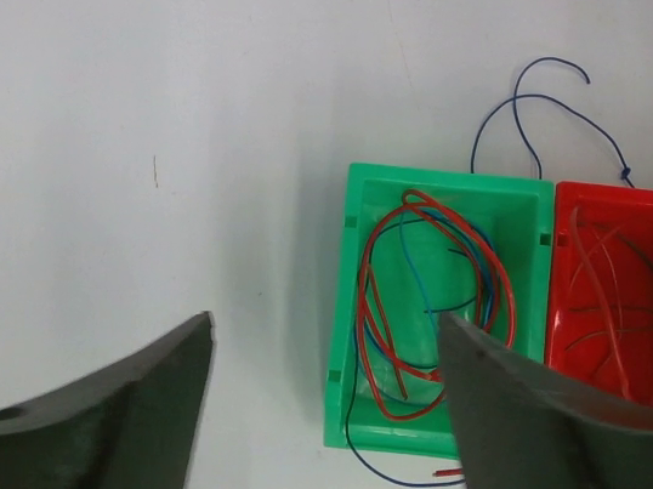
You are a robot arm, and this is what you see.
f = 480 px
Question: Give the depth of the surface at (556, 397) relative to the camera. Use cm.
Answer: Maybe 7.9 cm.

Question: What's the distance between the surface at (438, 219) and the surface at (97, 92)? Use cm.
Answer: About 28.1 cm, straight-line.

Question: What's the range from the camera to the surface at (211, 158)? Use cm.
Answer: It's 36.7 cm away.

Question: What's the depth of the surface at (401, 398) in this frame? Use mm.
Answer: Estimated at 339 mm.

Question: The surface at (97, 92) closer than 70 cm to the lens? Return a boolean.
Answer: True

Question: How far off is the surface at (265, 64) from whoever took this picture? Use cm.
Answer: Somewhere near 37.2 cm.

